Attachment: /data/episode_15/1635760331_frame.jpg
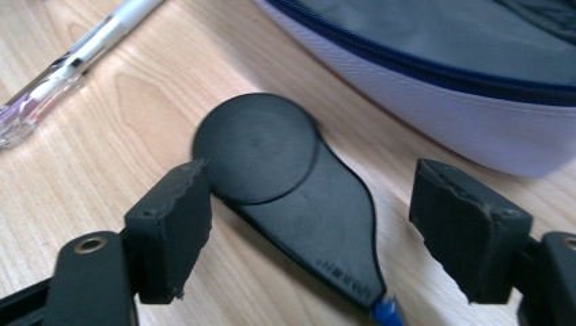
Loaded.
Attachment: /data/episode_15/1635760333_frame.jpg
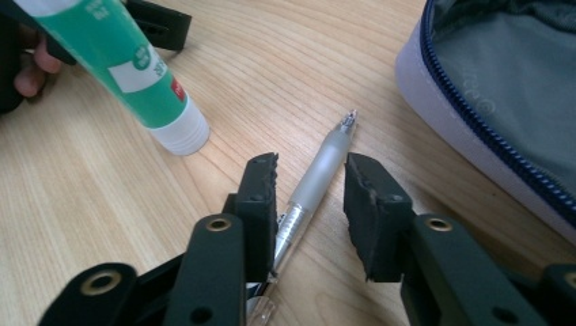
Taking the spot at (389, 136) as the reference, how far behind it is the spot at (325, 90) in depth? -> Approximately 0.8 inches
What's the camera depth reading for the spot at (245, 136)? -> Approximately 6.0 inches
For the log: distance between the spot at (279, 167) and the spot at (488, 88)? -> Approximately 3.6 inches
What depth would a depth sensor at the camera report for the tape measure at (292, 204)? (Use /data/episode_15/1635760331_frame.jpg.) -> Approximately 4.4 inches
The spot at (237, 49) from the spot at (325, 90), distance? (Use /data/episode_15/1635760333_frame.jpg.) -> Approximately 2.8 inches
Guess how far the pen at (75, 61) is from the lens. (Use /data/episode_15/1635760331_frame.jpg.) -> Approximately 5.9 inches
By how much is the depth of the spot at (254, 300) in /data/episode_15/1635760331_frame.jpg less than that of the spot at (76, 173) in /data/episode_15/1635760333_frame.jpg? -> 2.5 inches
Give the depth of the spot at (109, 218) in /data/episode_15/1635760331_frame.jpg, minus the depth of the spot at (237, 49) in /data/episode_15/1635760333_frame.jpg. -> -2.8 inches
